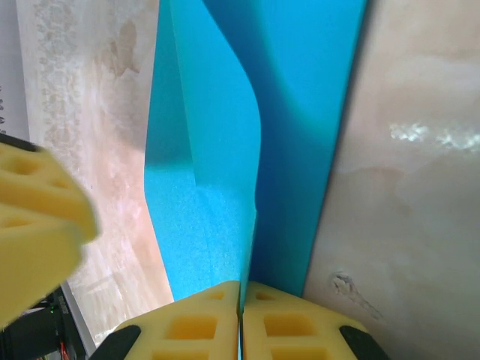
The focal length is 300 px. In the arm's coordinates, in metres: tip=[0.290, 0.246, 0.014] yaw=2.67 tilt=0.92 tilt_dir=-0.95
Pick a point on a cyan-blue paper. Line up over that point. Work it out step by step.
Cyan-blue paper: at (252, 73)
Spot straight below the gripper: (253, 290)
Gap right in the picture ≈ 0.005 m
Gap up in the picture ≈ 0.067 m
Picture right, in the arm's axes = (cos(yaw), sin(yaw)) = (cos(2.67), sin(2.67)) = (-0.891, 0.454)
Picture up, in the arm's axes = (-sin(yaw), cos(yaw)) = (-0.454, -0.891)
Move = gap right × picture right + gap up × picture up = 0.005 × (-0.891, 0.454) + 0.067 × (-0.454, -0.891) = (-0.035, -0.057) m
Target = tip + move = (0.290, 0.246) + (-0.035, -0.057) = (0.255, 0.189) m
Length of the move = √((-0.035)² + (-0.057)²) = 0.067 m
Lined up before moving (within 0.02 m)? 0.067 ≥ 0.02, so no
